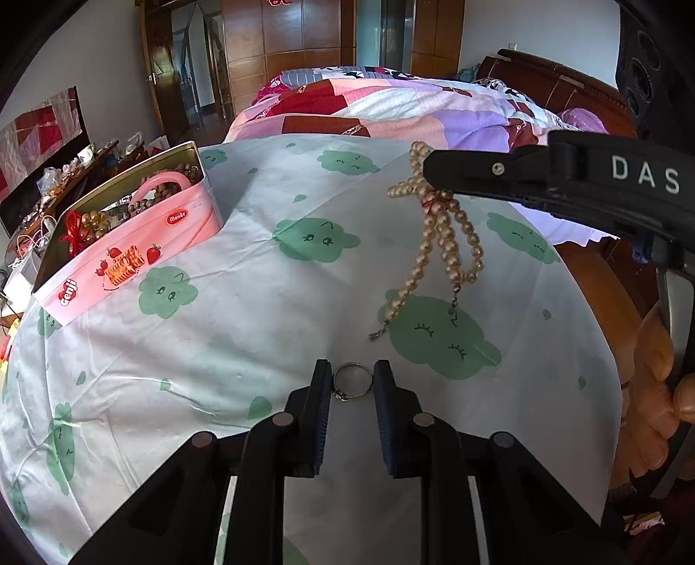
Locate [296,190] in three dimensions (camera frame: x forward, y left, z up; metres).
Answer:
(0.225, 0.049, 0.099)

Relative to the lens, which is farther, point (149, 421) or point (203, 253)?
point (203, 253)

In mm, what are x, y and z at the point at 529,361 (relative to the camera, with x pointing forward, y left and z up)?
(120, -97, -34)

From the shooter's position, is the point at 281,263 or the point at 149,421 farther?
the point at 281,263

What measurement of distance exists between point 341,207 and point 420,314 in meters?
0.110

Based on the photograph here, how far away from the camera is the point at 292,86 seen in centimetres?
91.8

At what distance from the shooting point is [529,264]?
0.529ft

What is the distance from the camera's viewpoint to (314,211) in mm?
203

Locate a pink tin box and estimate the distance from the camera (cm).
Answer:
[130,244], 14.8 cm

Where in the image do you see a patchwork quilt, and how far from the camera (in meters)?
[390, 109], 0.534 meters

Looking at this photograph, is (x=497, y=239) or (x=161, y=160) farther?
(x=161, y=160)

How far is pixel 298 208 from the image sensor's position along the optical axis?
207 mm

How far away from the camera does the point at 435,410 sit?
113 millimetres

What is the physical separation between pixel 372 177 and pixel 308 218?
0.079 metres

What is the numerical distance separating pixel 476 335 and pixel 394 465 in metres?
0.093

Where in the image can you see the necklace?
(442, 244)

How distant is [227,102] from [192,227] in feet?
12.530

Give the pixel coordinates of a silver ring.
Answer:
(353, 382)

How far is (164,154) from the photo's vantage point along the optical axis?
0.222 metres

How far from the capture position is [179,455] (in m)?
0.055

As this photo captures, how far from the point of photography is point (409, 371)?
0.415 feet
